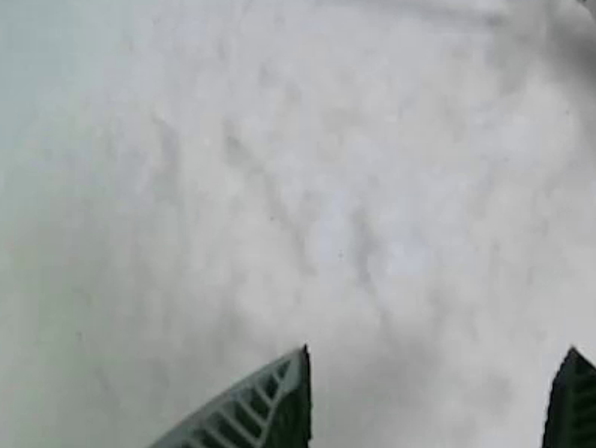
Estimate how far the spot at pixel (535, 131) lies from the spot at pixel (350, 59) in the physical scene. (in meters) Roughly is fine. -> 0.05 m.
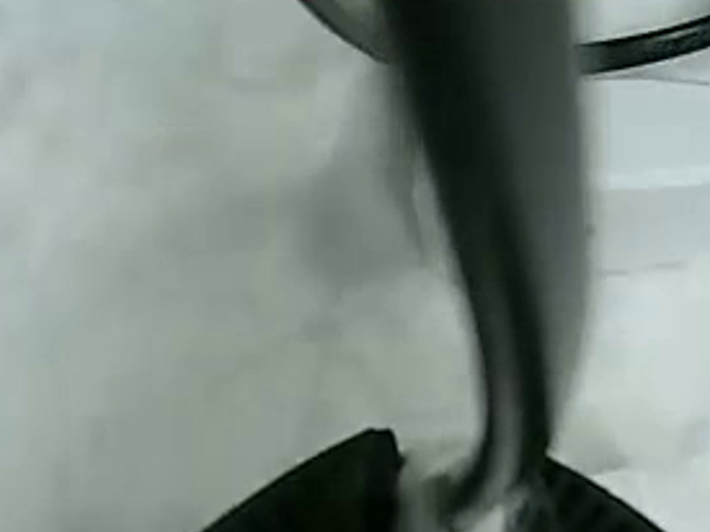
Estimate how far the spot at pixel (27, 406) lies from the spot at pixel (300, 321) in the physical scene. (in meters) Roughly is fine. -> 0.05 m.
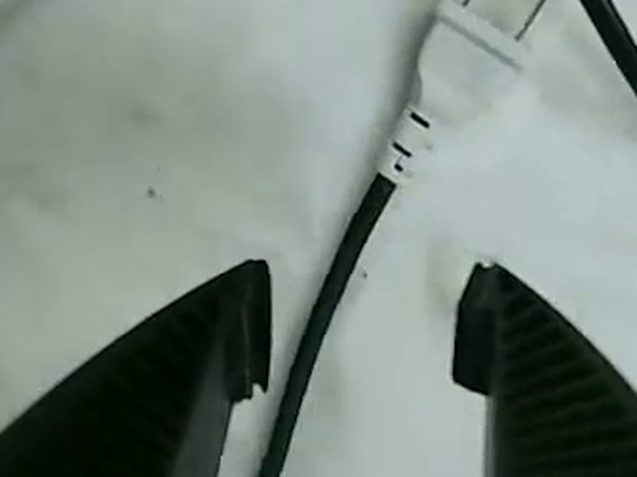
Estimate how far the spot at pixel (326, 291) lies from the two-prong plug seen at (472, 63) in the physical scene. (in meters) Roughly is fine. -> 0.06 m.
